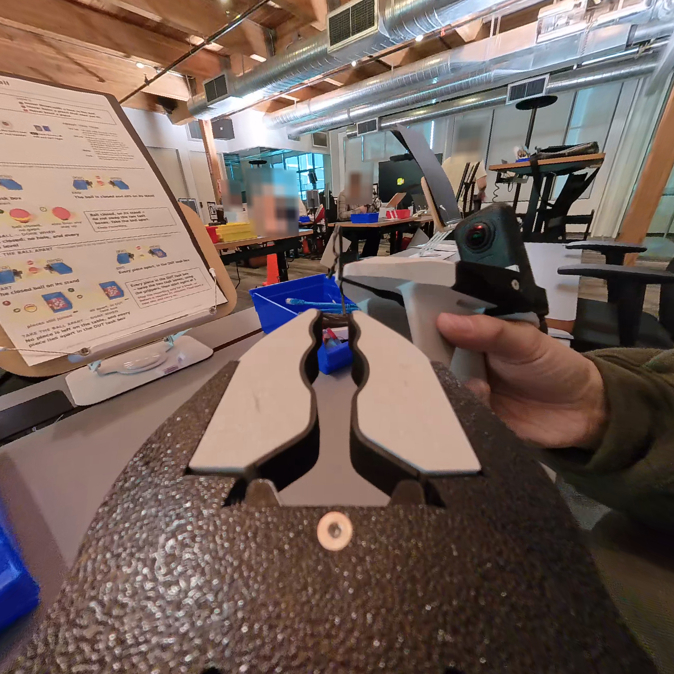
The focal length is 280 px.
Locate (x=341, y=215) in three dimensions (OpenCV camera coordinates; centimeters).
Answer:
(6.5, -165.9, 386.9)

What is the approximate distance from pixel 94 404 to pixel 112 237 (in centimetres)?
26.7

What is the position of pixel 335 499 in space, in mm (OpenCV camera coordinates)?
(-2, 163, 283)

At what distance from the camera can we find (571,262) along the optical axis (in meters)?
1.088

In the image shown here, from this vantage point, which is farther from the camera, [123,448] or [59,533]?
[123,448]

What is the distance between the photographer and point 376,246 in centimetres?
401.8

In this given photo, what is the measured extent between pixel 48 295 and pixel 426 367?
1.674ft

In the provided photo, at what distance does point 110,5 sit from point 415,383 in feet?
20.782

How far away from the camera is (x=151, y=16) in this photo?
10.987 feet

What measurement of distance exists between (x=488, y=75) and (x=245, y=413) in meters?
6.954

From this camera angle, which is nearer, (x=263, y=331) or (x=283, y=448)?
(x=283, y=448)

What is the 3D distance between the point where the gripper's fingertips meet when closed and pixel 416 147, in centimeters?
133.5

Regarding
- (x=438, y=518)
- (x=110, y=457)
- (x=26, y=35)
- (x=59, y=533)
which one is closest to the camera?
(x=438, y=518)

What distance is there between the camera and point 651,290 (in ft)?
9.290

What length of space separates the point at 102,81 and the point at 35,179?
713.8 centimetres

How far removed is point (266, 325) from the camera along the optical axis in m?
0.638

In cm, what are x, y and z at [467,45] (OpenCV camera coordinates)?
(199.4, -446.4, 433.5)

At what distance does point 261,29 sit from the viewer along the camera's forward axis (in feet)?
14.050

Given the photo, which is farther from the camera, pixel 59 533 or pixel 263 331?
pixel 263 331

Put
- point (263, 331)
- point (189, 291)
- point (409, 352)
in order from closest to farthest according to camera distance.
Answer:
point (409, 352), point (189, 291), point (263, 331)

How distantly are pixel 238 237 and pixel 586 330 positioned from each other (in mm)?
1969

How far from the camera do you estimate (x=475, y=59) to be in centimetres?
436.6

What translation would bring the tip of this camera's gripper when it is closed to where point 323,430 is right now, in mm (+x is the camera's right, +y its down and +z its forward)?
(-17, 133, 228)

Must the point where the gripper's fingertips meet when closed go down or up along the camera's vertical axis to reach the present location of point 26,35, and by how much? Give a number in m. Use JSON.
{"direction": "up", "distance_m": 4.268}

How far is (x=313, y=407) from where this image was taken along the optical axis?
0.077m

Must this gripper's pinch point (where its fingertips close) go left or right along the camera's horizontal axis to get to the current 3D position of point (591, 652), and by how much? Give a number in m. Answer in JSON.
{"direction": "right", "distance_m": 0.034}

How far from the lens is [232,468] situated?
0.063 meters
